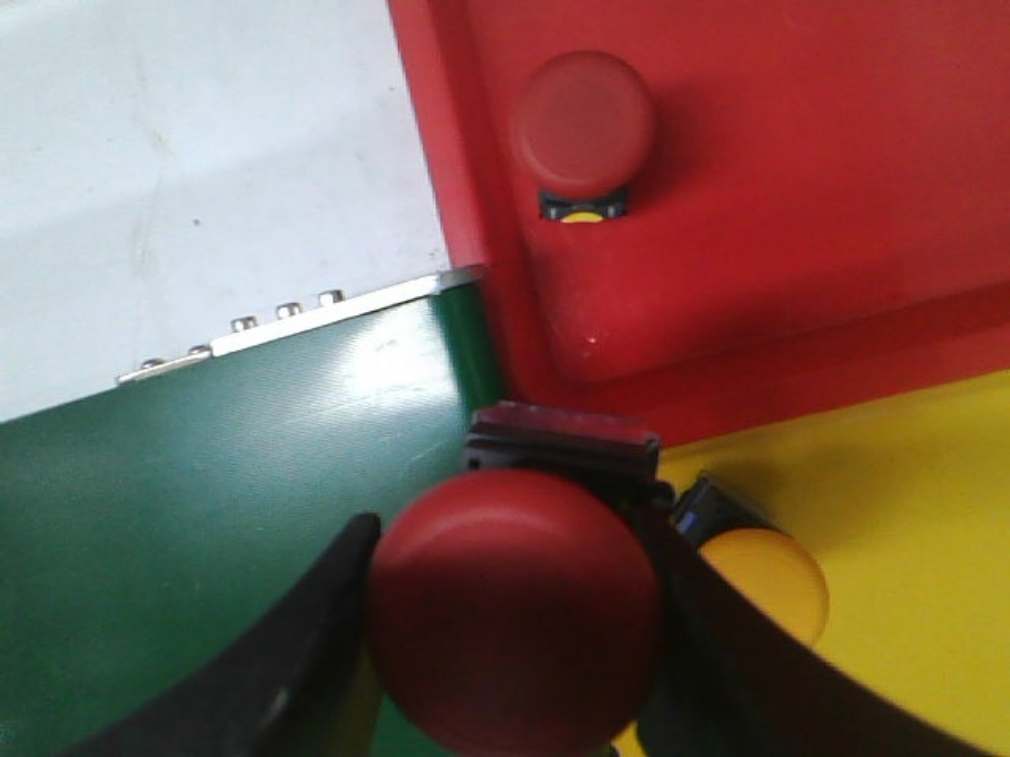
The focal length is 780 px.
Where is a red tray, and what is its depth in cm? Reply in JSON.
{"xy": [808, 259], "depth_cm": 27.2}
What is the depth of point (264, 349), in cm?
22.4
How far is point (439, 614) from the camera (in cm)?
9.0
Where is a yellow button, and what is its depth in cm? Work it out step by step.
Pixel: (766, 563)
Edge pixels: (726, 531), (826, 616)
Size in pixels = sqrt((826 - 726)**2 + (616 - 531)**2) = 131 px
Real size ~ 3.4 cm
Distance = focal length * real size / size in pixels = 780 * 3.4 / 131 = 20.2 cm
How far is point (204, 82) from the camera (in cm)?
29.5
